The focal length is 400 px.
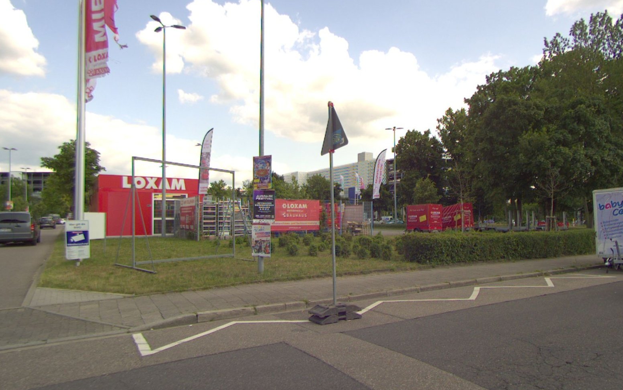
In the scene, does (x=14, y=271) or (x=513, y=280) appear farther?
(x=14, y=271)

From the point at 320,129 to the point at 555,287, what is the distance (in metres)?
6.19

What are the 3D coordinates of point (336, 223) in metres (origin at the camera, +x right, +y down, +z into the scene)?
(1.71, 1.90, 26.82)

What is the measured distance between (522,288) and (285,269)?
17.9 feet

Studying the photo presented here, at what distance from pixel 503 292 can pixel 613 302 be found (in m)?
1.79

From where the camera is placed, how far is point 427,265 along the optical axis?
11847mm

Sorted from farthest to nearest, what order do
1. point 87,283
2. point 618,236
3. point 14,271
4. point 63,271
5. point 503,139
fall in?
1. point 503,139
2. point 618,236
3. point 14,271
4. point 63,271
5. point 87,283

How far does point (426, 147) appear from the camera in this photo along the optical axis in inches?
2995

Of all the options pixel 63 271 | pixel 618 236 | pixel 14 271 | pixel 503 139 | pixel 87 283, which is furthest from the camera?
pixel 503 139

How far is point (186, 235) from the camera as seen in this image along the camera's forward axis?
2179 centimetres

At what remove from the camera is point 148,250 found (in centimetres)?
1516

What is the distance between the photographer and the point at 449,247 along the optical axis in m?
12.7

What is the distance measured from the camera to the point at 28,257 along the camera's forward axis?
14627 mm

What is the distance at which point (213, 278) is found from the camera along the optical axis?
9055 millimetres

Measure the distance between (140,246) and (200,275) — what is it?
28.5 feet

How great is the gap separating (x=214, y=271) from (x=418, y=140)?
7381 centimetres

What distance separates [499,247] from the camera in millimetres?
14154

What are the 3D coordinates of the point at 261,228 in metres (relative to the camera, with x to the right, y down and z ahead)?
(-1.29, 0.85, 10.31)

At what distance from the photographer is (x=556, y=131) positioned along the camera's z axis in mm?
27895

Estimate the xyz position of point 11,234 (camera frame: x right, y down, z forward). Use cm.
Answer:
(-1572, 203, 2123)

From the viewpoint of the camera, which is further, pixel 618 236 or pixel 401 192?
pixel 401 192

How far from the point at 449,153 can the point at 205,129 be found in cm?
6551

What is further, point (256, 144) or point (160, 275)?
point (256, 144)
